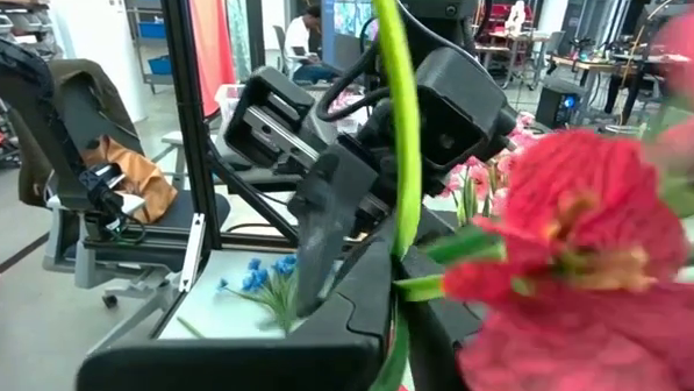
Q1. Tell me the distance from the viewpoint to point 94,285. (in metres) Reply in plain English.
A1. Looks like 1.32 meters.

Q2. Tell me the distance from the viewpoint to point 589,79. (in metres) Reply in plain English.
A2. Looks like 4.64 meters.

Q3. Tell me the distance from the viewpoint to point 1,219. (in metres) Reply in plain English.
A3. Looks like 2.48 meters.

